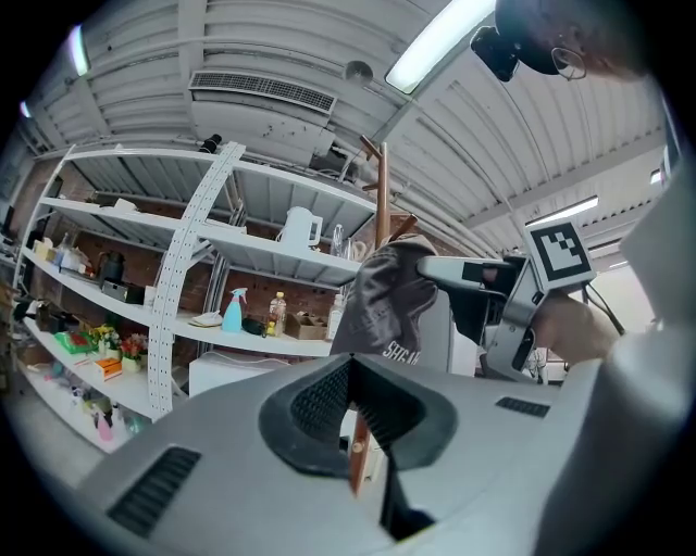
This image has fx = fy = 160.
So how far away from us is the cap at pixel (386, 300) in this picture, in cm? roughly 21.6cm
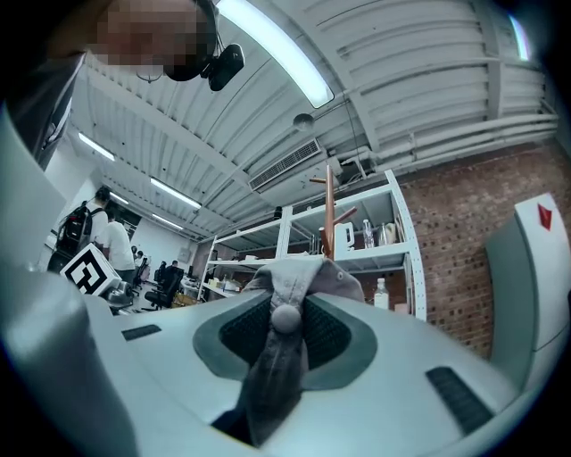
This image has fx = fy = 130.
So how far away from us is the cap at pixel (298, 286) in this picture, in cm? roughly 9.2cm
